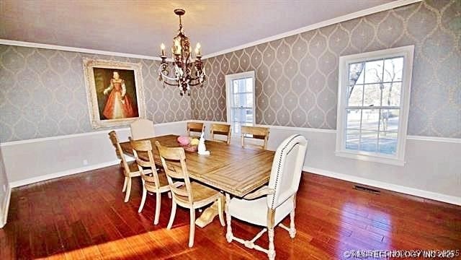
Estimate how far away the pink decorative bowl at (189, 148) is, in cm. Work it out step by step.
Endpoints: (179, 145), (197, 147)
Actual size ≈ 24.1 cm
Size in pixels = √((197 − 179)² + (147 − 145)²) = 18 px
Focal length ≈ 210 px
Depth = focal length × actual size ÷ size in pixels = 210 × 24.1 ÷ 18 = 281.2 cm
